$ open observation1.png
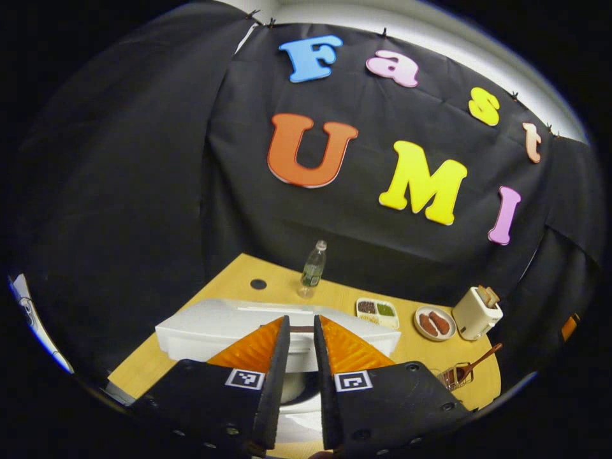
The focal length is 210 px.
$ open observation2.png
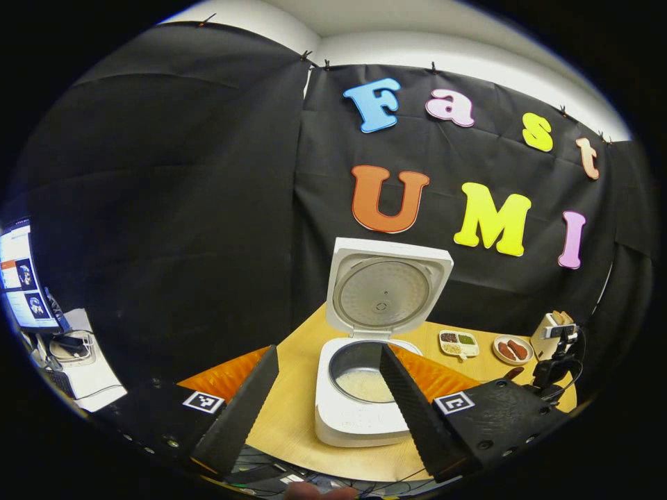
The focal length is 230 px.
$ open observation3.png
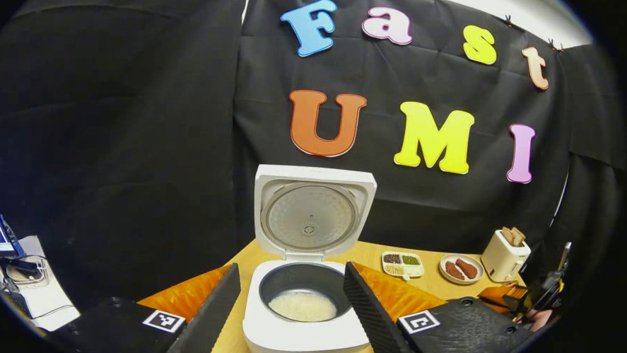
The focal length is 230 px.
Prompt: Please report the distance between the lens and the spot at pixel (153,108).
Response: About 0.572 m.

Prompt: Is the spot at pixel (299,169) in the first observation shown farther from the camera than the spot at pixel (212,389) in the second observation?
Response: Yes.

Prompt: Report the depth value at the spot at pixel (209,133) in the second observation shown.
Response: About 0.536 m.

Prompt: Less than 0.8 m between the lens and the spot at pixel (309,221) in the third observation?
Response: Yes.

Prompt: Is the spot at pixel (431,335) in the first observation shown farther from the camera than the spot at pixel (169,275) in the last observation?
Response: No.

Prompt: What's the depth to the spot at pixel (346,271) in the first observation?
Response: About 0.792 m.

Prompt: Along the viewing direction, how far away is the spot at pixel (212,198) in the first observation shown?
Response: About 0.762 m.

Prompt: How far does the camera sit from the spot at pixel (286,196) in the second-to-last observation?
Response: About 0.891 m.

